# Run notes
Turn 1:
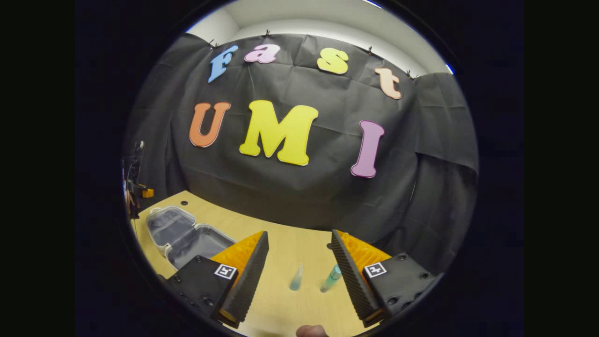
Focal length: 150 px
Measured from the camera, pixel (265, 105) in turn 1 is 67 centimetres away.
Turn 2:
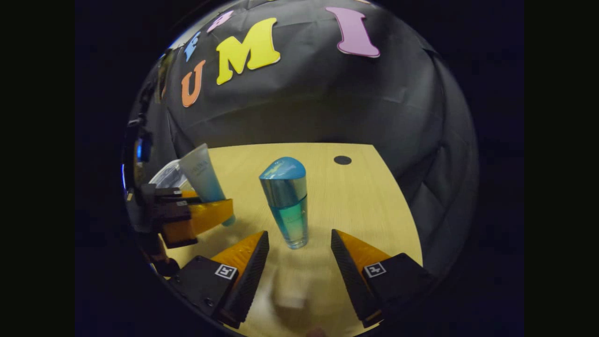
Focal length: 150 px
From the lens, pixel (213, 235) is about 26 centimetres away.
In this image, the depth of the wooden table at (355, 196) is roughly 33 centimetres.
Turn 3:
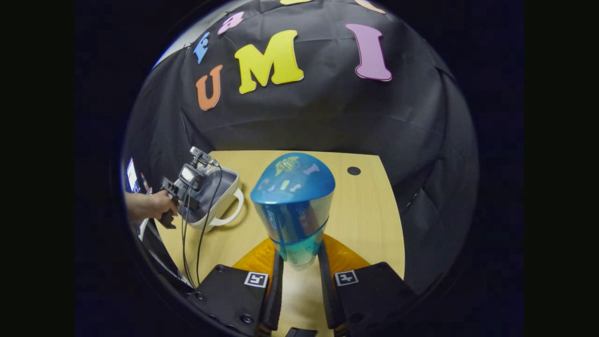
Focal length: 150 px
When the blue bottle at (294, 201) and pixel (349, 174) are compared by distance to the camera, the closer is the blue bottle at (294, 201).
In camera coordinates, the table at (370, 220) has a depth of 39 centimetres.
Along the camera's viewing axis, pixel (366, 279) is 6 centimetres out.
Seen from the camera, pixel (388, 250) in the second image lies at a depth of 20 centimetres.
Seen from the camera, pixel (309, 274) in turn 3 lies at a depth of 30 centimetres.
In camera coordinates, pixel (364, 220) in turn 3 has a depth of 39 centimetres.
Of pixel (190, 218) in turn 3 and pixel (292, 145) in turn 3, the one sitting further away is pixel (292, 145) in turn 3.
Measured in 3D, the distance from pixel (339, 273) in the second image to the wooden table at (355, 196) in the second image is 20 centimetres.
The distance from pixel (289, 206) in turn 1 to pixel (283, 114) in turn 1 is 52 centimetres.
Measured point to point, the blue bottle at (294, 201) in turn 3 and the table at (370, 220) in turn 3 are 40 centimetres apart.
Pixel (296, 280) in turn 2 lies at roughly 18 centimetres from the camera.
